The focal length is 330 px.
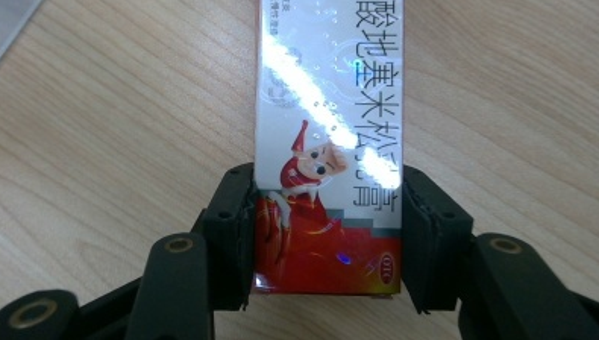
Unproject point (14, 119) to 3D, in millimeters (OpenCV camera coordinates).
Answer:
(-105, -19, 118)

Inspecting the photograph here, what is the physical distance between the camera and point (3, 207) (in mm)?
117

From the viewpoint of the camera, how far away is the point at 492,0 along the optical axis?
4.84 inches

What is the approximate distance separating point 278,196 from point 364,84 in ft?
0.12

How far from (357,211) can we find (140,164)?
0.08 meters

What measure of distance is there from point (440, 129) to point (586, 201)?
0.06 m

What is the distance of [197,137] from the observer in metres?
0.12

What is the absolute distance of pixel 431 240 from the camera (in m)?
0.07

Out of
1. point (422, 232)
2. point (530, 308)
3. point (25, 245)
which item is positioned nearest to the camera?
point (530, 308)

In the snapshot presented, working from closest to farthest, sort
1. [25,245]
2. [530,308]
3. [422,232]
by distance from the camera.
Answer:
[530,308] < [422,232] < [25,245]

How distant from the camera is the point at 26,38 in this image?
0.387 feet

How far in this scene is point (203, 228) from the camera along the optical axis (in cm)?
7.2

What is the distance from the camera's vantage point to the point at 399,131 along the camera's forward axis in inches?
3.46

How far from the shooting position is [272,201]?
89 mm

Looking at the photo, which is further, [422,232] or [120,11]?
[120,11]

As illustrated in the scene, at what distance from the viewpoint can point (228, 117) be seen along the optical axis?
12.0 cm

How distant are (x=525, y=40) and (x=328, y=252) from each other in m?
0.11

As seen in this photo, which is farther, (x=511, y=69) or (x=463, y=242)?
(x=511, y=69)

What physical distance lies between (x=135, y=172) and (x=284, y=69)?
2.71 inches

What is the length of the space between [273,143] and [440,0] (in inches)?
3.46

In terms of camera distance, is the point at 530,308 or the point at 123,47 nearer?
the point at 530,308

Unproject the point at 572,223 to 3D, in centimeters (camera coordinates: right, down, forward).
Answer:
(10.0, 2.0, 12.3)

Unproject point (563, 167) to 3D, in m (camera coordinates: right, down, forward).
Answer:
(0.097, -0.001, 0.123)
